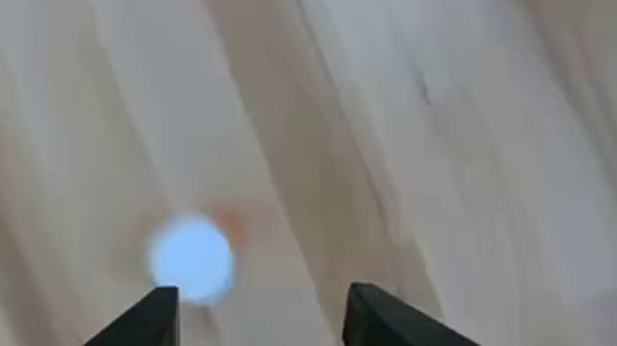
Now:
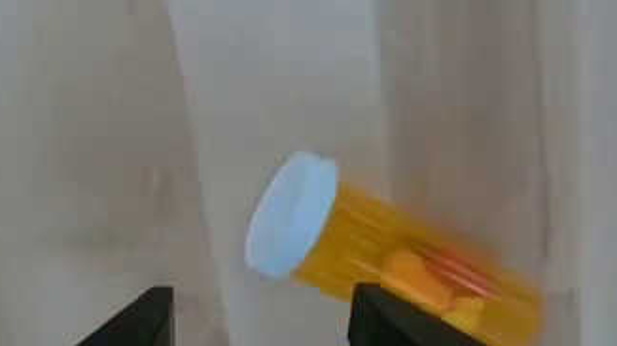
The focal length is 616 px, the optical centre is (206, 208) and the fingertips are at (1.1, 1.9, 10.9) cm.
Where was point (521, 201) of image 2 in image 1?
[358, 198]
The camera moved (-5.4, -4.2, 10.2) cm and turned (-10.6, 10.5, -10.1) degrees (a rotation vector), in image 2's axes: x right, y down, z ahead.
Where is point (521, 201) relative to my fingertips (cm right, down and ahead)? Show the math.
Match in image 1: (358, 198)
Lens distortion: small
With the camera's turn undone = (358, 198) rotated by (10.6, -10.5, 10.1) degrees = (253, 101)
Disparity in x = 253 - 521 = -268 px
Pixels from centre = 253 - 206 = 47 px
Depth = (focal length · move right - pixels from centre · move ahead) / disparity = (616 · (-5.4) - 47 · 10.2) / (-268) = (-3326.4 - 479.4) / (-268) = -3805.8 / (-268) = 14.2 cm
Right of the camera = (x - centre x) · depth / focal length = (521 - 206) · 14.2 / 616 = 7.3 cm
Down from the camera = (y - centre y) · depth / focal length = (201 - 208) · 14.2 / 616 = -0.2 cm
From the fingertips = (right, down, depth) - fingertips = (7.3, -0.2, 14.2) - (1.1, 1.9, 10.9) = (6.2, -2.1, 3.3) cm
Between the fingers? no
